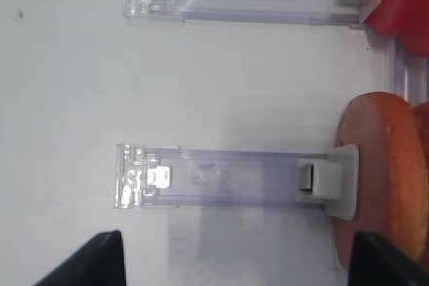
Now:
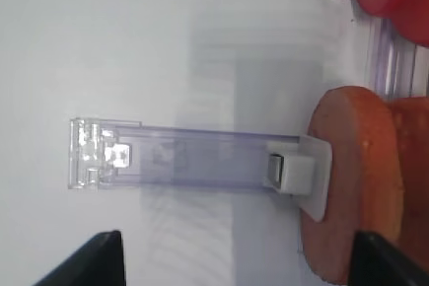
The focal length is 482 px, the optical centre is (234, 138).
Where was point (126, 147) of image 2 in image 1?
[167, 169]
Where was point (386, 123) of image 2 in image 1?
[405, 112]
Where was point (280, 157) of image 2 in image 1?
[310, 165]
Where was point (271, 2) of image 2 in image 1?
[293, 36]
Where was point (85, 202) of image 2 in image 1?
[128, 222]
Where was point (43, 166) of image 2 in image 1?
[92, 188]
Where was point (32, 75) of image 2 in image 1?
[84, 106]
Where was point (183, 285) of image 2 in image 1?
out of view
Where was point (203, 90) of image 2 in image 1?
[236, 115]
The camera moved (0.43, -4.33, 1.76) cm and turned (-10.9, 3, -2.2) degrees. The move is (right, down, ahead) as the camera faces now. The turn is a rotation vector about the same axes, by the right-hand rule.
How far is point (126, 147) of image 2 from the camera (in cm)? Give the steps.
Match in image 1: (167, 169)
Lens distortion: small
Corrected for the turn = (167, 169) rotated by (10.9, -3, 2.2) degrees = (141, 74)
Shift in y = 74 − 147 = -73 px
Pixels from centre = 74 − 138 = -64 px
Depth = (focal length × move down − pixels from centre × move ahead) / shift = (482 × (-4.33) − (-64) × 1.76) / (-73) = (-2087.06 − (-112.64)) / (-73) = -1974.42 / (-73) = 27.0 cm
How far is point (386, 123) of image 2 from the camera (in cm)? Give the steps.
Match in image 1: (405, 112)
Lens distortion: small
Corrected for the turn = (405, 112) rotated by (10.9, -3, 2.2) degrees = (384, 25)
Shift in y = 25 − 123 = -98 px
Pixels from centre = 25 − 138 = -113 px
Depth = (focal length × move down − pixels from centre × move ahead) / shift = (482 × (-4.33) − (-113) × 1.76) / (-98) = (-2087.06 − (-198.88)) / (-98) = -1888.18 / (-98) = 19.3 cm
